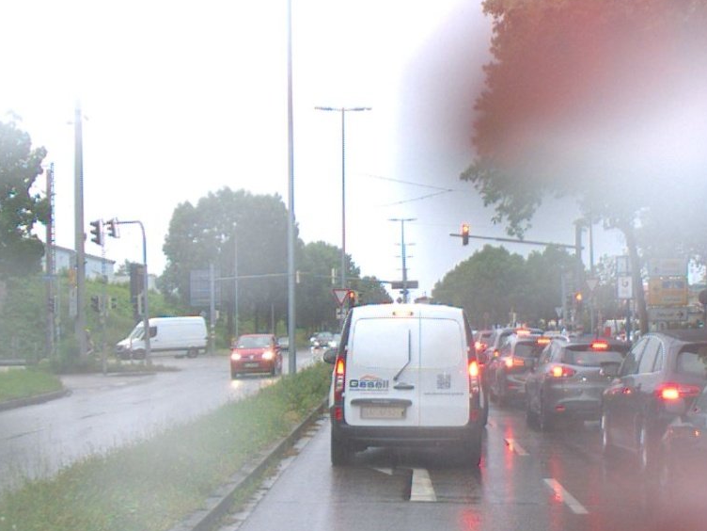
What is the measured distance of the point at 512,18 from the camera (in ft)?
104

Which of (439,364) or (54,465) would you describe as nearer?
(54,465)

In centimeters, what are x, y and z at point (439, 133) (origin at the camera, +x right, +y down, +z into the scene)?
(97, -140, 1699)

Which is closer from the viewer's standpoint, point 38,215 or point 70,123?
point 38,215

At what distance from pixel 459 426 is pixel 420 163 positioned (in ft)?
9.30

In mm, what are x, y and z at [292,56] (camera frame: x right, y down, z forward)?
(-1325, -4375, 33734)

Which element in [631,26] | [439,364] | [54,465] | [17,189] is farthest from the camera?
[17,189]

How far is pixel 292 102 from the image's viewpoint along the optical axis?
33.8 meters

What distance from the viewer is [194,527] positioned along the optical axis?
10.7 m

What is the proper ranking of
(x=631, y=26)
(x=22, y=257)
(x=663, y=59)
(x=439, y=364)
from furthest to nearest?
(x=22, y=257)
(x=631, y=26)
(x=663, y=59)
(x=439, y=364)

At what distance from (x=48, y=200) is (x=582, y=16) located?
20112mm

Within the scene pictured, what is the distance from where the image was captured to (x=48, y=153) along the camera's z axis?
4552 cm

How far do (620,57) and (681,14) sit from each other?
175cm

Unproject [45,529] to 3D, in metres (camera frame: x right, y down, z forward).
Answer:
(-1.81, 1.49, 8.99)

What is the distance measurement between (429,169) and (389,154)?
0.48m

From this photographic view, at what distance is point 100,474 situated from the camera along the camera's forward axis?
41.9ft

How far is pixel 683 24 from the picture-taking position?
2809cm

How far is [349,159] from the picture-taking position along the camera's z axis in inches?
670

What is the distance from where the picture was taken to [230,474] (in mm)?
14161

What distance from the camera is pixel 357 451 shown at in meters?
17.1

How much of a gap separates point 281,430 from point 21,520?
33.6ft

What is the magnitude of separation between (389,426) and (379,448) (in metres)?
0.27

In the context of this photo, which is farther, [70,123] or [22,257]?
[70,123]
